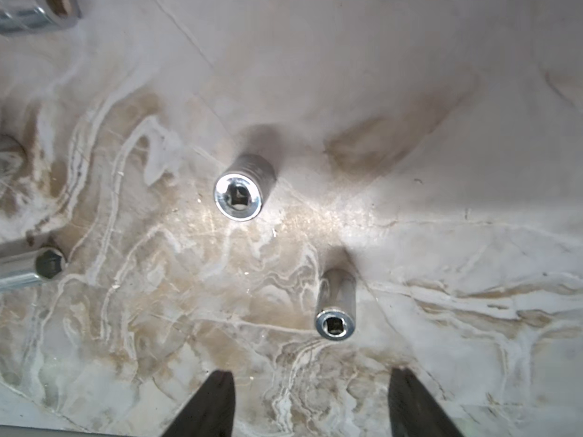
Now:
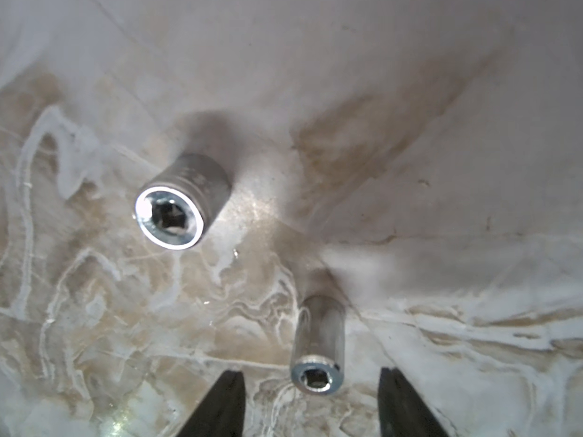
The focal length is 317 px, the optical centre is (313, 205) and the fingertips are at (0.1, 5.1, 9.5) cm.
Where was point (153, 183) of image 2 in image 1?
[229, 171]
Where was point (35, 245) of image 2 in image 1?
[116, 222]
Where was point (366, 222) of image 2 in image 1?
[375, 210]
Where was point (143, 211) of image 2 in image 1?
[221, 190]
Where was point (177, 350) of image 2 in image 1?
[217, 314]
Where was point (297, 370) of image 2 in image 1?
[320, 318]
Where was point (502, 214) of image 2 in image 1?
[476, 206]
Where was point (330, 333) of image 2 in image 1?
[345, 298]
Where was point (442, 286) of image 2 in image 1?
[432, 263]
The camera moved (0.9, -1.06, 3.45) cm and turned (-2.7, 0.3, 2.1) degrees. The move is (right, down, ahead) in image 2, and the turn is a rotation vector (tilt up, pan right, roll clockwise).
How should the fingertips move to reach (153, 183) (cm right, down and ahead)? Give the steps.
Same point in image 1: (229, 171)
Lens distortion: small
With the camera's turn undone = (229, 171) rotated by (2.7, -0.3, -2.1) degrees = (225, 159)
Parallax in x = 225 - 153 = 72 px
Pixels from centre = 225 - 313 = -88 px
Depth = (focal length · move right - pixels from centre · move ahead) / parallax = (317 · 0.9 - (-88) · 3.45) / 72 = (285.3 - (-303.6)) / 72 = 588.9 / 72 = 8.2 cm
Right of the camera = (x - centre x) · depth / focal length = (153 - 313) · 8.2 / 317 = -4.1 cm
Down from the camera = (y - centre y) · depth / focal length = (183 - 205) · 8.2 / 317 = -0.6 cm
From the fingertips = (right, down, depth) - fingertips = (-4.1, -0.6, 8.2) - (0.1, 5.1, 9.5) = (-4.2, -5.7, -1.3) cm
Between the fingers? no
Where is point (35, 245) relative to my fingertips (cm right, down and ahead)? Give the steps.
Same point in image 1: (116, 222)
Lens distortion: small
With the camera's turn undone = (116, 222) rotated by (2.7, -0.3, -2.1) degrees = (115, 214)
Parallax in x = 115 - 35 = 80 px
Pixels from centre = 115 - 313 = -198 px
Depth = (focal length · move right - pixels from centre · move ahead) / parallax = (317 · 0.9 - (-198) · 3.45) / 80 = (285.3 - (-683.1)) / 80 = 968.4 / 80 = 12.1 cm
Right of the camera = (x - centre x) · depth / focal length = (35 - 313) · 12.1 / 317 = -10.6 cm
Down from the camera = (y - centre y) · depth / focal length = (245 - 205) · 12.1 / 317 = 1.5 cm
From the fingertips = (right, down, depth) - fingertips = (-10.6, 1.5, 12.1) - (0.1, 5.1, 9.5) = (-10.7, -3.6, 2.6) cm
Between the fingers? no
